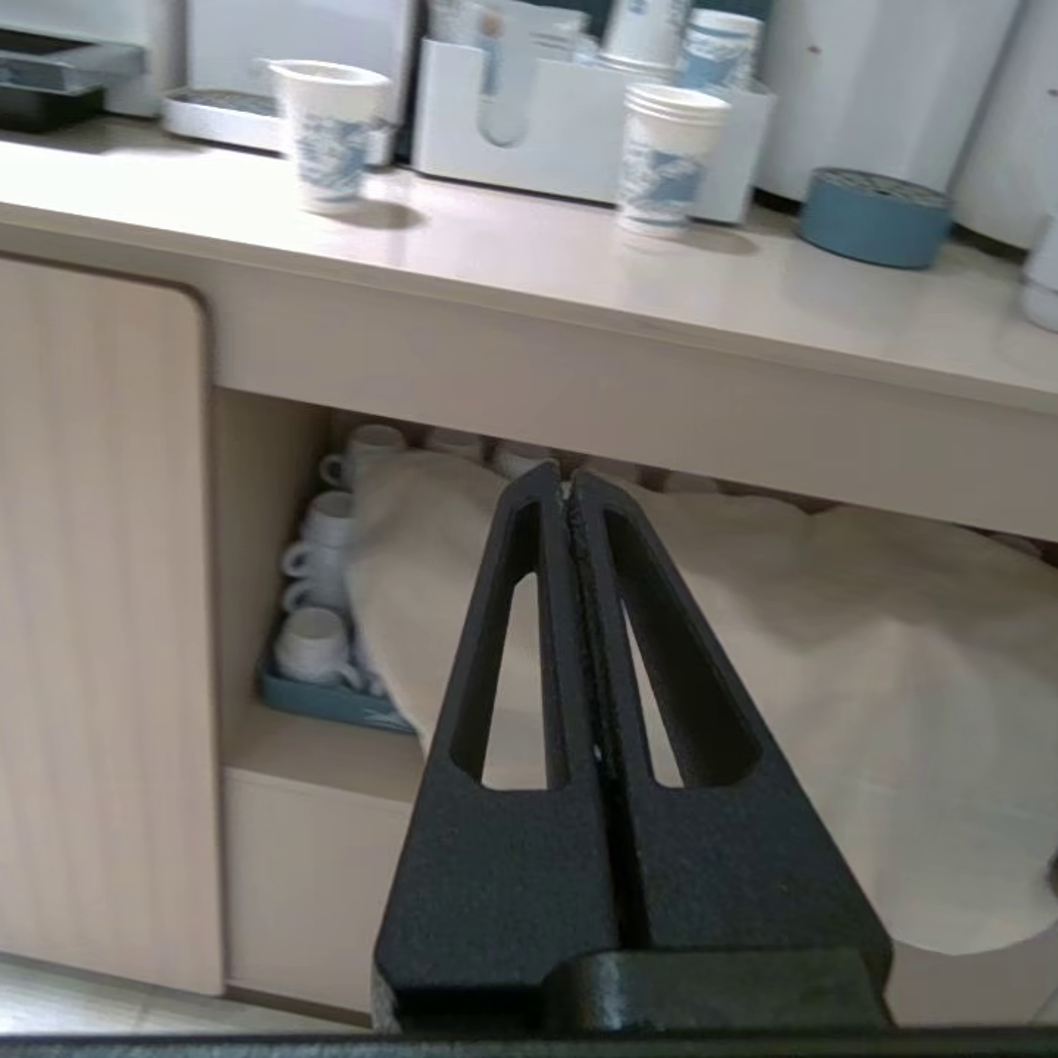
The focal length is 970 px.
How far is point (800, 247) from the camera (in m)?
0.795
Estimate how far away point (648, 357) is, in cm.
61.5
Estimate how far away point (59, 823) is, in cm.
94.4
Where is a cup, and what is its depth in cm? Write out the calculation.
Location: (675, 115)
Opposite edges: (622, 156), (705, 166)
Span in the image = sqrt((705 - 622)^2 + (166 - 156)^2) = 84 px
Actual span ≈ 6.3 cm
Distance = focal length * actual span / span in the image = 970 * 6.3 / 84 = 72.8 cm
